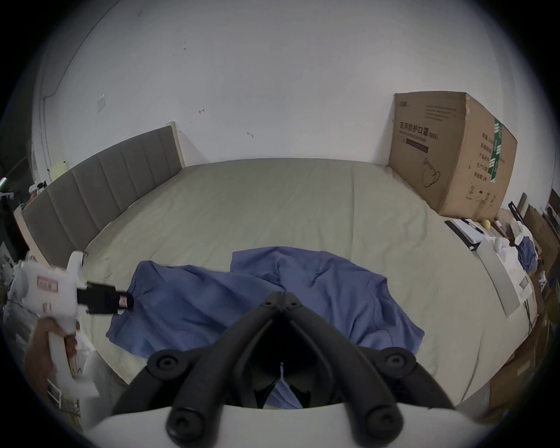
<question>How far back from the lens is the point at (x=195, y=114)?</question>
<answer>0.884 meters</answer>
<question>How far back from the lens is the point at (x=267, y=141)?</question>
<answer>0.972 meters</answer>
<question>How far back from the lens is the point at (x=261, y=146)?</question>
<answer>1.000 meters</answer>
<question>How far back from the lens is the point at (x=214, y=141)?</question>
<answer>1.006 meters</answer>
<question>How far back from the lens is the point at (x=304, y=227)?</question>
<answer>0.427 meters</answer>
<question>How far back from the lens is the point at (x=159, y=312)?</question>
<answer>0.225 meters</answer>
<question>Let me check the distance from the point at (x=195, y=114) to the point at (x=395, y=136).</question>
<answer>1.315 meters</answer>
